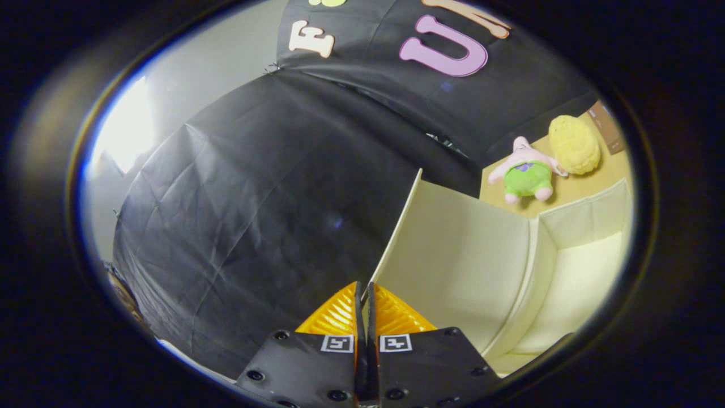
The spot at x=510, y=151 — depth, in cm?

59.0 cm

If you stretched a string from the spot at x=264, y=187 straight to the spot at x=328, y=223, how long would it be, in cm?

24.8 cm

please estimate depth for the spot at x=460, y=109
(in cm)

58.2 cm

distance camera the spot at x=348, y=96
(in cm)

69.3 cm

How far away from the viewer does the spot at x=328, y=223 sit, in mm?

543 mm

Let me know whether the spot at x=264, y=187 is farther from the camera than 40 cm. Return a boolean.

true

